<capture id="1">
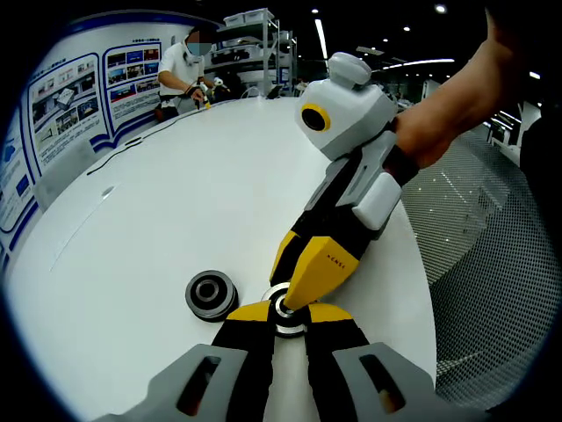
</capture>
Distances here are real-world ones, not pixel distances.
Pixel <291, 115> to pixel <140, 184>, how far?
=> 23.6 in
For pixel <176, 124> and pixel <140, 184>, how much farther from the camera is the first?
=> 18.2 in
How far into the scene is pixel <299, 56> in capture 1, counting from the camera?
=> 155.4 in
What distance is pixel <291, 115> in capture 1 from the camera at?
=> 26.5 in
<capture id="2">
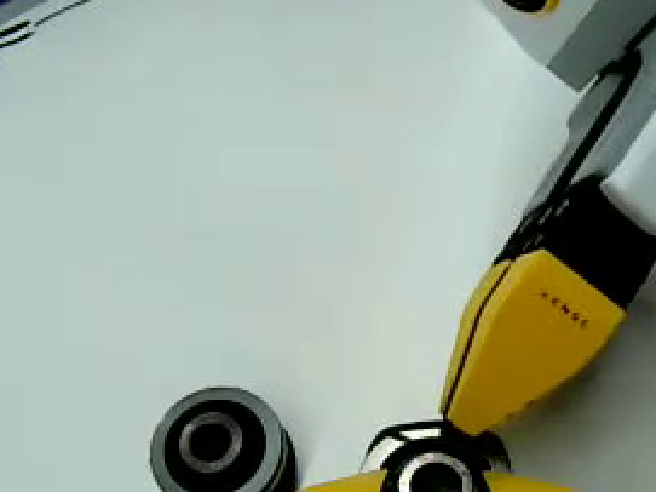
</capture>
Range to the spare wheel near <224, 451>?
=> 5.4 in
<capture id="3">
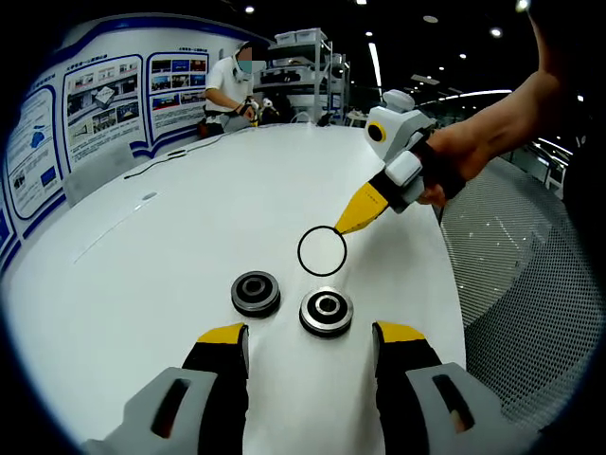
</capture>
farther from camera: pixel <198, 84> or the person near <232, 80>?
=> pixel <198, 84>
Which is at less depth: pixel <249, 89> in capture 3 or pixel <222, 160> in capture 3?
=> pixel <222, 160> in capture 3
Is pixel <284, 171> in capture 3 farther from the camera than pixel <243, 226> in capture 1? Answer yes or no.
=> yes
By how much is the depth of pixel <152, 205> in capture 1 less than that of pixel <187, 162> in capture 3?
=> 14.0 in
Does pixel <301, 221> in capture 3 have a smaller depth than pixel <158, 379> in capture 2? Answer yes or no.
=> no
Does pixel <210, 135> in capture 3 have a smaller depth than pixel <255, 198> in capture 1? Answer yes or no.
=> no
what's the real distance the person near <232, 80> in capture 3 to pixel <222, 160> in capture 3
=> 42.5 in
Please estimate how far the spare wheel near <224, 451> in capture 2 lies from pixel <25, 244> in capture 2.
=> 7.7 in
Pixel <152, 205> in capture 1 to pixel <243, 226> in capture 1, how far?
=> 6.7 in
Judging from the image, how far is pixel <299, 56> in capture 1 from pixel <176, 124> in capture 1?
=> 209.8 in
